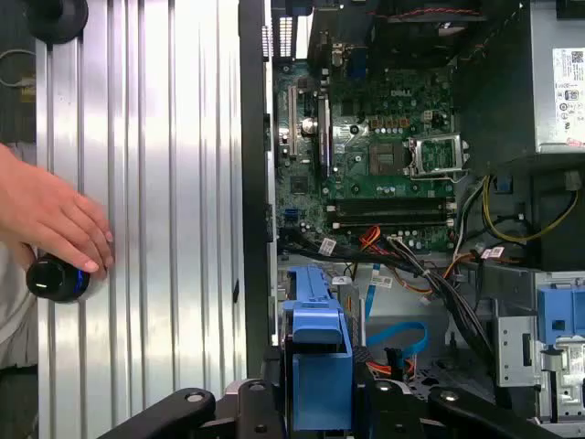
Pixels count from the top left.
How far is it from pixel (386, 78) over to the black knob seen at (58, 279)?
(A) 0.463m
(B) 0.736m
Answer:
A
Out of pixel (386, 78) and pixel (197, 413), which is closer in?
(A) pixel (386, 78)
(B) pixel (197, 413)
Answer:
B
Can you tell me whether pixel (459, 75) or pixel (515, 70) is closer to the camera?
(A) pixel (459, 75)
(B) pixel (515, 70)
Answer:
B
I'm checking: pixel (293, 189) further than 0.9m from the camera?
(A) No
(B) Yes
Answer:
A
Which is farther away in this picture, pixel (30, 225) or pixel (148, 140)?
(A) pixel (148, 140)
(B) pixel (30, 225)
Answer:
A
